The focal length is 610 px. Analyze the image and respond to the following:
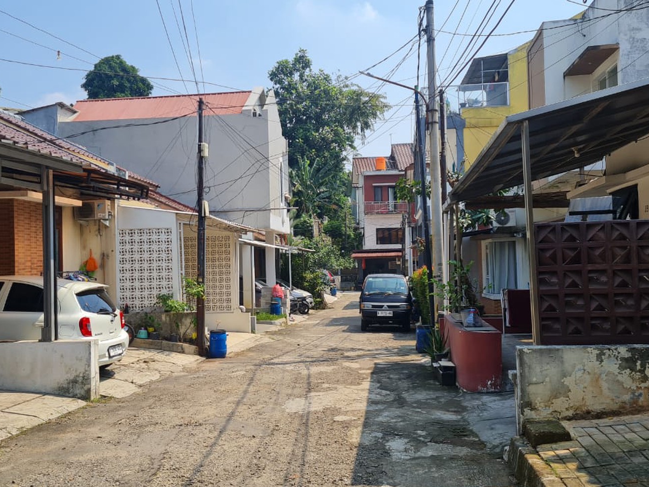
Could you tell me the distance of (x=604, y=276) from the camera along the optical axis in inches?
243

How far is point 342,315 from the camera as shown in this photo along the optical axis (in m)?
25.4

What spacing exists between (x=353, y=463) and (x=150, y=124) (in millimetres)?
20732

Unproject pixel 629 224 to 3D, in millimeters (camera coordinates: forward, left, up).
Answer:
(6129, -3045, 188)

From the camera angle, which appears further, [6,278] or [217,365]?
[217,365]

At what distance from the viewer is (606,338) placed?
606cm

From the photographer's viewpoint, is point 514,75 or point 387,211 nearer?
point 514,75

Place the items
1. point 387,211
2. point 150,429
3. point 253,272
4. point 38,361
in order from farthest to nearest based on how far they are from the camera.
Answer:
point 387,211 > point 253,272 > point 38,361 > point 150,429

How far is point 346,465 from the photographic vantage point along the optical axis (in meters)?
5.58

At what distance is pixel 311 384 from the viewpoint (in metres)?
9.66

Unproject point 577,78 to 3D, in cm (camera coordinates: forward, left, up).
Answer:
(1621, -668, 436)

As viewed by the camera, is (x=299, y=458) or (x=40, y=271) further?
(x=40, y=271)

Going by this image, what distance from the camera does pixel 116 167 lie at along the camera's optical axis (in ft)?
51.5

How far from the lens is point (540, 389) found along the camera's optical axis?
5702 millimetres

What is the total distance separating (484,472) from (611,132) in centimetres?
445

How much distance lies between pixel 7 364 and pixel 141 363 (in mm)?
3182

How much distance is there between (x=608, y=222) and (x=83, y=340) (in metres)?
6.76

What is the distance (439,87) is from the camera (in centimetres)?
1525

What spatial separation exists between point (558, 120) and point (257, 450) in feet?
14.5

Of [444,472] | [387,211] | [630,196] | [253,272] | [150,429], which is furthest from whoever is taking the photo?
[387,211]

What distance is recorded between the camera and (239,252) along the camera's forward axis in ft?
68.6

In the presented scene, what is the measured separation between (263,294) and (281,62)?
2552 cm

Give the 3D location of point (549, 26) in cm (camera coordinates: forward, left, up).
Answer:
(1729, -632, 611)
